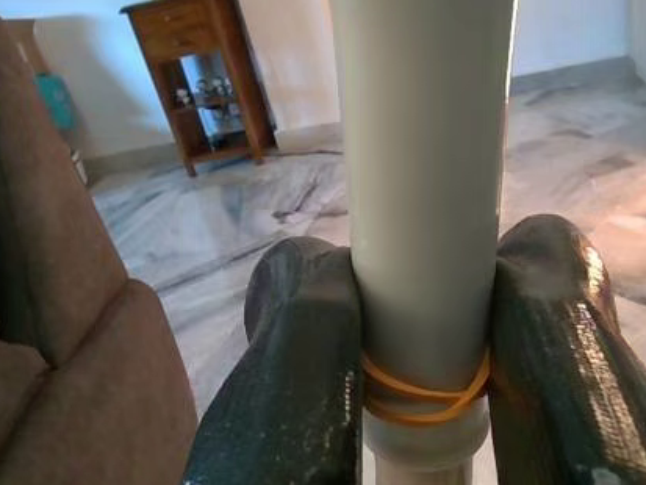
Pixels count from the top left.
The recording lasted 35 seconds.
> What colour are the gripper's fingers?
The gripper's fingers are black.
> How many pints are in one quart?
Two pints
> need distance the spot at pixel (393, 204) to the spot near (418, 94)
about 0.5 inches
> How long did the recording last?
35 seconds
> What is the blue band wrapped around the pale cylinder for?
The band around the pale cylinder is orange, not blue, and its purpose isn't clear from the photo.
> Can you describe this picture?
Two dark gripper fingers are on either side of a pale upright cylinder in a room with a marbled floor and a small wooden cabinet.
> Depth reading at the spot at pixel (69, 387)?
about 31.7 inches
